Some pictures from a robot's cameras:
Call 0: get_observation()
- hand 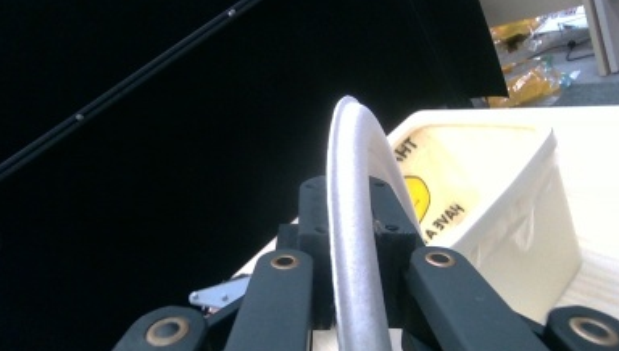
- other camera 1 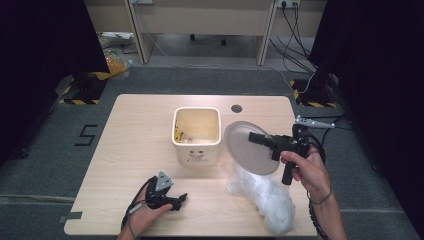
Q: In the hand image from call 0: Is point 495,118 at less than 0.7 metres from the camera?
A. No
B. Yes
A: B
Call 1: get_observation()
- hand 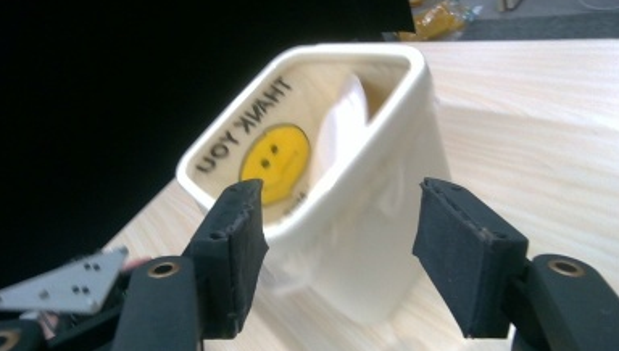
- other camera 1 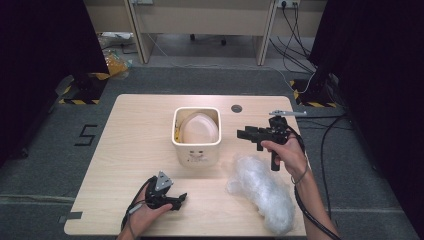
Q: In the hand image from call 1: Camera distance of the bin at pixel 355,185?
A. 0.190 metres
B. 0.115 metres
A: A
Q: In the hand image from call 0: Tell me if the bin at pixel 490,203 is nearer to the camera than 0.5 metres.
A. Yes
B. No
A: A
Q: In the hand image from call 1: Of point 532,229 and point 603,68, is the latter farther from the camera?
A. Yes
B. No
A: A
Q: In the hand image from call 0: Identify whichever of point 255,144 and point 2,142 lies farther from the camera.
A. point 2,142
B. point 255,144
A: B
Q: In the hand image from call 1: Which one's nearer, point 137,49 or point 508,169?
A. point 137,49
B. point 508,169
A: B
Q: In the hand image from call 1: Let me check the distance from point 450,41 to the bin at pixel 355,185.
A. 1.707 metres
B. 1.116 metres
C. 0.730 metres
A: A
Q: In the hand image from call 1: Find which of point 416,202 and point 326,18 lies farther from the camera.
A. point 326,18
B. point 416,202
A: A
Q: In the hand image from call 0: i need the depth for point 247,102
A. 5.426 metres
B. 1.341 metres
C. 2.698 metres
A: B
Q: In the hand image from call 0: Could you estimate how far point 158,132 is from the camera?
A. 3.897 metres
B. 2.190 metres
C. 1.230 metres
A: C
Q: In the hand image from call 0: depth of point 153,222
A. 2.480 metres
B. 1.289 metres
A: B
